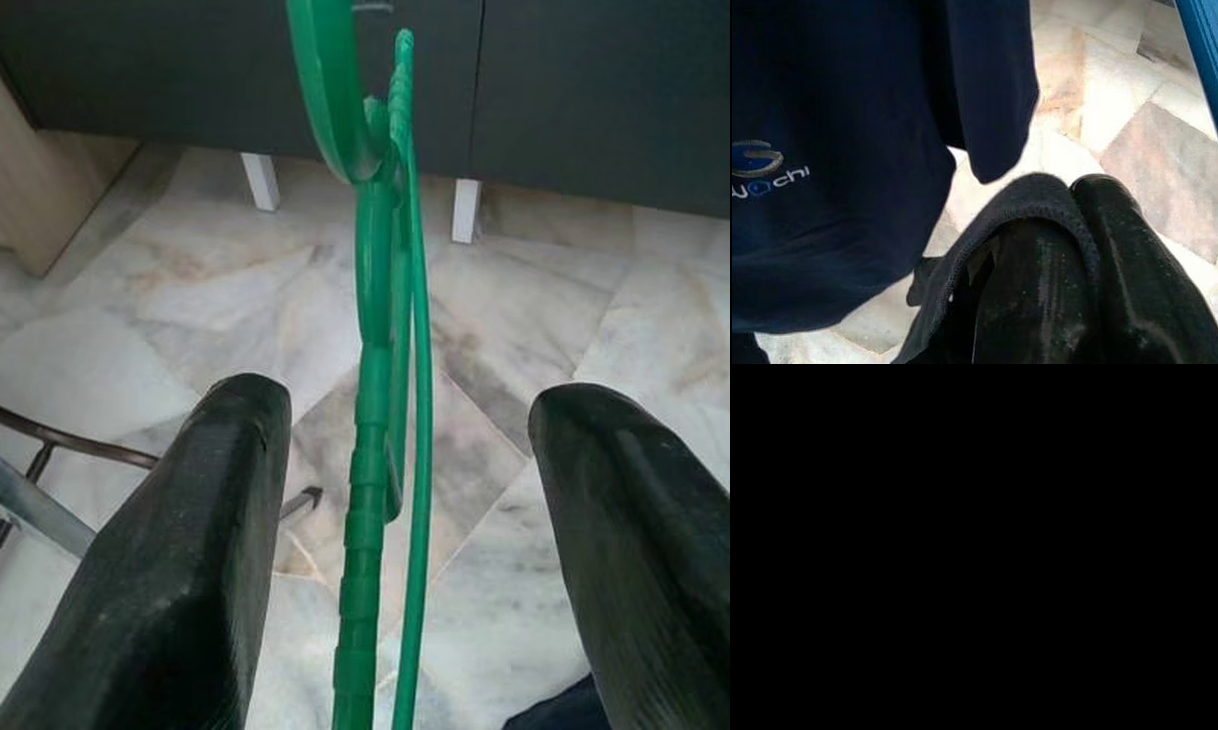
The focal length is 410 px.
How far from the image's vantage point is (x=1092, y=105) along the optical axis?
88.3 cm

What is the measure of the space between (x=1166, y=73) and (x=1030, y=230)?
3.249ft

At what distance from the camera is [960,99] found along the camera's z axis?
243 millimetres

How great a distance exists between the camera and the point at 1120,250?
61mm

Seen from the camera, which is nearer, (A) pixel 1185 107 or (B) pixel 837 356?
(B) pixel 837 356

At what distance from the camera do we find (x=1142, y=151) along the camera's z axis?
2.759 ft

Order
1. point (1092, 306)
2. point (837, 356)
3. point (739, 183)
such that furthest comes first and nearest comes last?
point (837, 356), point (739, 183), point (1092, 306)

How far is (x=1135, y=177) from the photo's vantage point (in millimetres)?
818

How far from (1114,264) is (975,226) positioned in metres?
0.03

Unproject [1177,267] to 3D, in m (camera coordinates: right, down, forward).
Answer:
(0.033, 0.014, 0.065)

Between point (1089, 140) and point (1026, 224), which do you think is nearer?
point (1026, 224)

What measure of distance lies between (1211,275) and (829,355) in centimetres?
70.3

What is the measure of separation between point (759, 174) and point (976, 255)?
0.19 metres

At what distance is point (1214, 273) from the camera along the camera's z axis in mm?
744

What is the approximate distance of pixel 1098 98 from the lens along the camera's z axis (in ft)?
2.92

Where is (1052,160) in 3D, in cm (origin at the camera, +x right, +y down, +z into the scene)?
(16.0, -4.4, 83.2)

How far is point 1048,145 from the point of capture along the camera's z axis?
845 mm

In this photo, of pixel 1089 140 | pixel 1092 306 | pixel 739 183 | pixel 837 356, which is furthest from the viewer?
pixel 1089 140

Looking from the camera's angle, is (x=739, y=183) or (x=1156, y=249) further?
(x=739, y=183)

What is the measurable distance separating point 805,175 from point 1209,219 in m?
0.79

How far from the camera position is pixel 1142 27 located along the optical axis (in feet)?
3.17

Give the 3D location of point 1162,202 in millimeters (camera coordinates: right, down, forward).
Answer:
(378, 41, 797)

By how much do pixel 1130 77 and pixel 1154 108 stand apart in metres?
0.09
